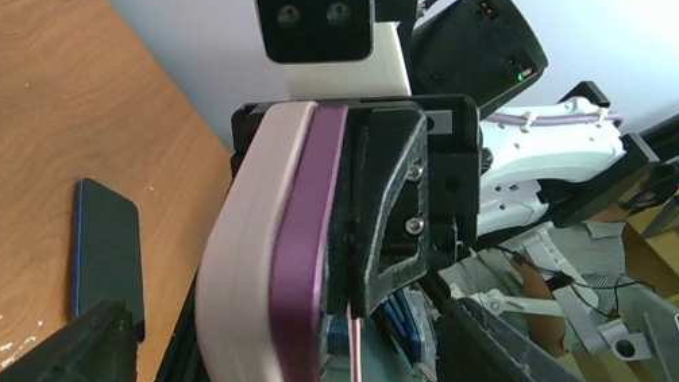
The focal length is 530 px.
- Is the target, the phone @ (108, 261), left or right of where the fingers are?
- Left
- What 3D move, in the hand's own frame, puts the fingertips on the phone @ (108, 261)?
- Left: 14.9 centimetres, down: 21.0 centimetres, forward: 28.8 centimetres
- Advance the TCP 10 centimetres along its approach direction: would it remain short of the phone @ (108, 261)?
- Yes
